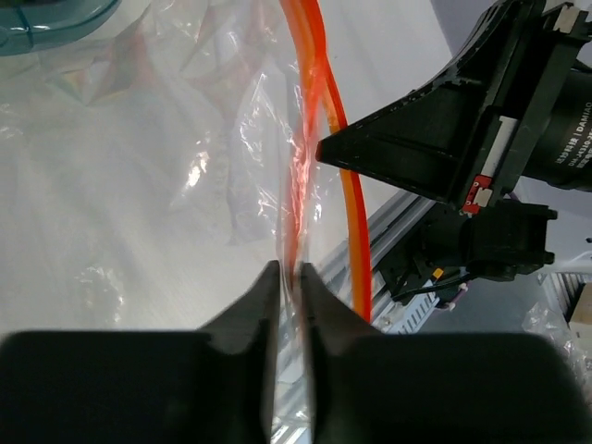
### please estimate depth for the spot at pixel (233, 320)
[A] 28mm
[B] 49mm
[C] 86mm
[D] 16mm
C

### I need to know which of the spot at pixel (344, 152) and the spot at pixel (502, 185) is farther from the camera.
[A] the spot at pixel (344, 152)
[B] the spot at pixel (502, 185)
A

### Guess how far the spot at pixel (412, 226) is from the lens.
[A] 139mm
[B] 483mm
[C] 74mm
[D] 259mm
B

